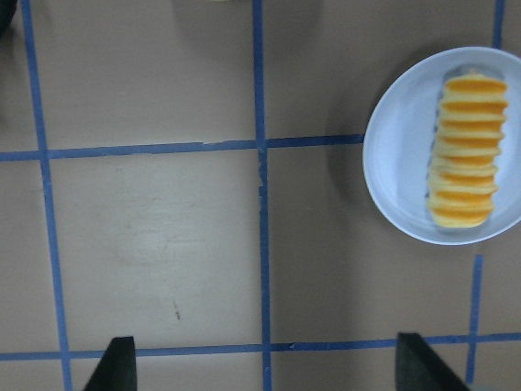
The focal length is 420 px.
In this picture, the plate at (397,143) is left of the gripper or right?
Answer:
right
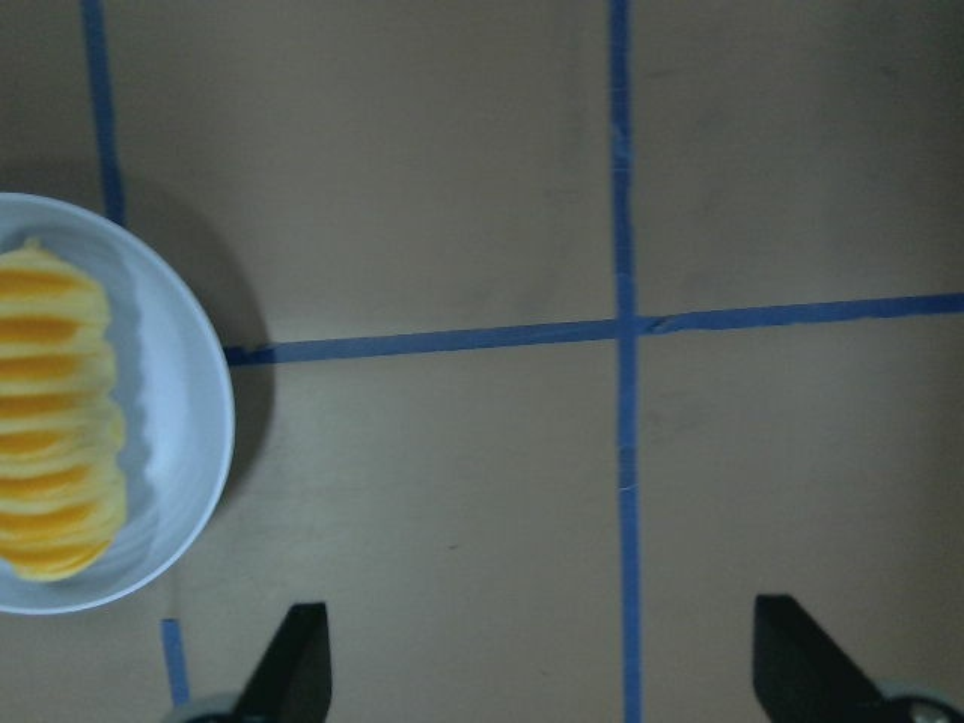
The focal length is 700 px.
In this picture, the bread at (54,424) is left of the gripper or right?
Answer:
left
